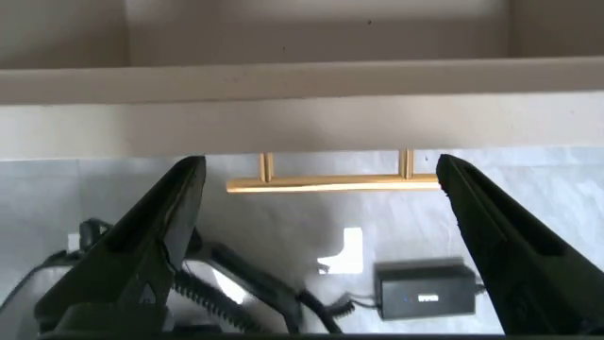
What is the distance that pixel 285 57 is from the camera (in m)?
0.275

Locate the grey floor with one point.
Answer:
[557,194]
